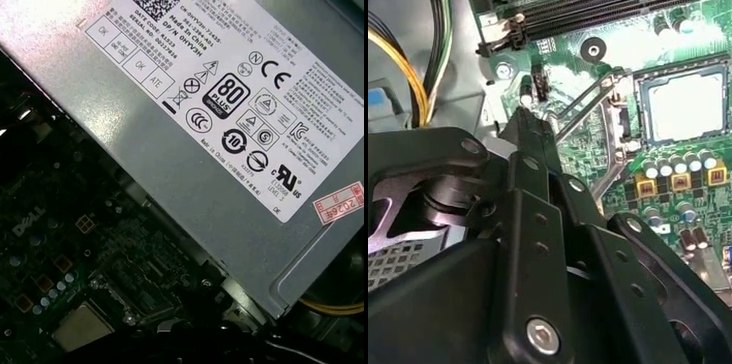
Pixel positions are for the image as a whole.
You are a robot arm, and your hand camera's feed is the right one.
<question>How wide is the cpu near (687,105), for grasping purposes? Tell me briefly.</question>
<answer>A grasp on the cpu near (687,105) requires a jaw opening of about 1.6 inches.</answer>
